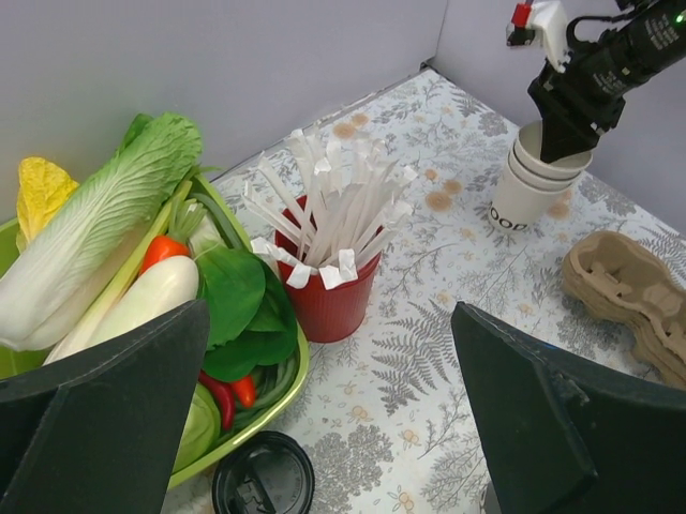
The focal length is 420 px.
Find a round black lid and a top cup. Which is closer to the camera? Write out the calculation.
Round black lid: at (265, 475), depth: about 39.7 cm
Top cup: at (530, 136), depth: about 51.5 cm
Compare the depths: 39.7 < 51.5
Answer: round black lid
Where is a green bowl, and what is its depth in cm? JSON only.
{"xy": [17, 361], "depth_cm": 41.3}
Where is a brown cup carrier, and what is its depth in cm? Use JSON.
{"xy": [625, 286], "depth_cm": 53.4}
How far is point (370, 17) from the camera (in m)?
0.647
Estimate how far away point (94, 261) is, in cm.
39.6
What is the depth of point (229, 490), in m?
0.385
